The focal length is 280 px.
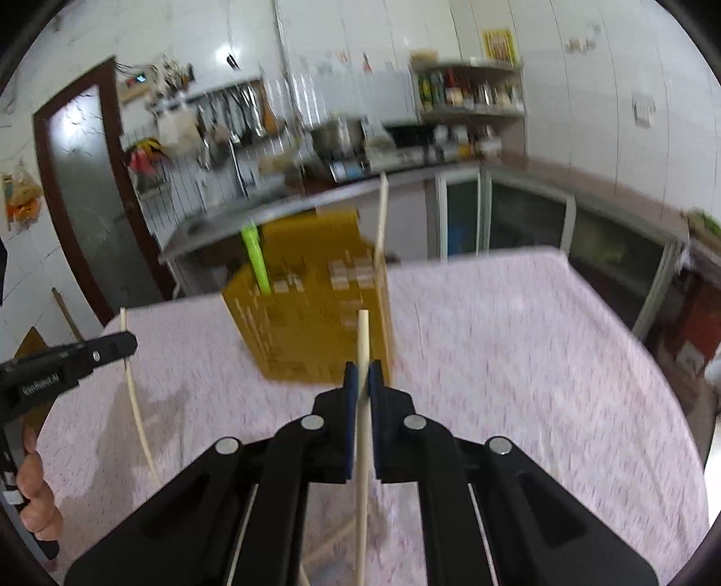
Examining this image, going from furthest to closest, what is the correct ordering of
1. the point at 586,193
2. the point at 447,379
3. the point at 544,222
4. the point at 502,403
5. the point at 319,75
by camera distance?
the point at 319,75 → the point at 544,222 → the point at 586,193 → the point at 447,379 → the point at 502,403

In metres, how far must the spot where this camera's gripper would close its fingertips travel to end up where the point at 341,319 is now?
0.114

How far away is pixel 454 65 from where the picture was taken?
1.197 metres

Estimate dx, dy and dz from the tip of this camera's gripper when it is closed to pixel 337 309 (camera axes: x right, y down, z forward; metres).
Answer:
(-0.021, -0.025, 0.105)

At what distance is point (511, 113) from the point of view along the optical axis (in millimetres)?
1304

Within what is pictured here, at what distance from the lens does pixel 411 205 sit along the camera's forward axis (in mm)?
1262

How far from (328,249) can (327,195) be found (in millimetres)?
769

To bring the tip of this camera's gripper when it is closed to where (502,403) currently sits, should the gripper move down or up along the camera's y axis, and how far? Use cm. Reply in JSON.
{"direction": "down", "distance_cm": 7.0}

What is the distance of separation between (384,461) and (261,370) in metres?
0.272

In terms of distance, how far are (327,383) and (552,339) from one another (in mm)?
279

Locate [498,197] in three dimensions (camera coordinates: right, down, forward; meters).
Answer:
(0.726, -0.520, 1.275)

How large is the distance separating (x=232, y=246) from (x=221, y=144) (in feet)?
1.820

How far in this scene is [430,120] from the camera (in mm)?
1579

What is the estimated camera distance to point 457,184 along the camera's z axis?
1.245 meters

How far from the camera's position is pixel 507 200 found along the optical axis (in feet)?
4.043

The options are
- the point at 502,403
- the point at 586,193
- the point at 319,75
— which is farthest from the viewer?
the point at 319,75

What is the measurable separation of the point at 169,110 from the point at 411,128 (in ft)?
4.025

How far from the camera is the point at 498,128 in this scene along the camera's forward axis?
5.017 ft

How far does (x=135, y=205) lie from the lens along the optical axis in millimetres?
1065

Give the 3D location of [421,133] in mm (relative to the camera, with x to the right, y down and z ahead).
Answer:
(310, -835, 1231)

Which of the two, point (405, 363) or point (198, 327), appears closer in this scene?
point (405, 363)

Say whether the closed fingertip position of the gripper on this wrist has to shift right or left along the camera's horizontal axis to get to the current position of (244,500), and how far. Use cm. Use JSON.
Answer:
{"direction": "left", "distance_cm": 3.2}

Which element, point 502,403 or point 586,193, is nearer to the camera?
point 502,403

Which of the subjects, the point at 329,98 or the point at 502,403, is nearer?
the point at 502,403

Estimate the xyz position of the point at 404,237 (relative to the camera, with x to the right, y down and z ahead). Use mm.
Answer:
(212, -289, 1335)

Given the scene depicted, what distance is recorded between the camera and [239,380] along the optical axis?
317mm

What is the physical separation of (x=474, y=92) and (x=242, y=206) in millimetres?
1589
